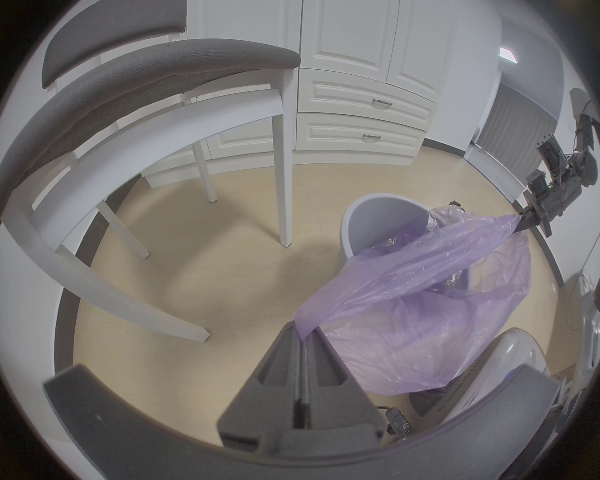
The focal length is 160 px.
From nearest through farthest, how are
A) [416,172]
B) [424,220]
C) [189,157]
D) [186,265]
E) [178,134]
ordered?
[178,134] → [424,220] → [186,265] → [189,157] → [416,172]

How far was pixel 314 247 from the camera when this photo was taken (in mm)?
487

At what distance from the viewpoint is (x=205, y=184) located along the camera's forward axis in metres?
0.528

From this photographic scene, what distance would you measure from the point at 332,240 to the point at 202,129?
0.444 metres

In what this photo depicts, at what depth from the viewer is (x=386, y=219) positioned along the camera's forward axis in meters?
0.301

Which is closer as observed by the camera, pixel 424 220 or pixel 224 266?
pixel 424 220

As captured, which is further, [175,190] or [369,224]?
[175,190]

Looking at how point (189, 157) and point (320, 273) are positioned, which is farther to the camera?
point (189, 157)

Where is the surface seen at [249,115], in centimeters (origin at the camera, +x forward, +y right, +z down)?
(16.4, -6.1, -15.4)

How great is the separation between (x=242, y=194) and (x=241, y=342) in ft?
1.752

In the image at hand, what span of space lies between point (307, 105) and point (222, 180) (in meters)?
0.507

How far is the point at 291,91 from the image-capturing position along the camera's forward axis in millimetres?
187

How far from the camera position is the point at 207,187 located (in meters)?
0.540

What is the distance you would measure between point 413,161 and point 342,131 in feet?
2.410

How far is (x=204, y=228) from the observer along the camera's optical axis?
51.5 centimetres

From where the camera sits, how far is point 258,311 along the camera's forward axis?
0.365 metres

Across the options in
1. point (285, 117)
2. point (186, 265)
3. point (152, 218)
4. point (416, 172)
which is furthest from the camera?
point (416, 172)

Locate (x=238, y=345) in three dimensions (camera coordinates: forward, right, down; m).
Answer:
(0.314, -0.138, 0.238)

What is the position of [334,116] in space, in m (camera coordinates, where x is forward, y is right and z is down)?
(0.609, 0.155, -0.558)

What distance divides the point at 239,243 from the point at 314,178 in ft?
1.517

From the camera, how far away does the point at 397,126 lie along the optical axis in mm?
671

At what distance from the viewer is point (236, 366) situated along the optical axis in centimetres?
28.6

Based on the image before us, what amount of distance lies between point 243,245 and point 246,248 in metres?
0.017
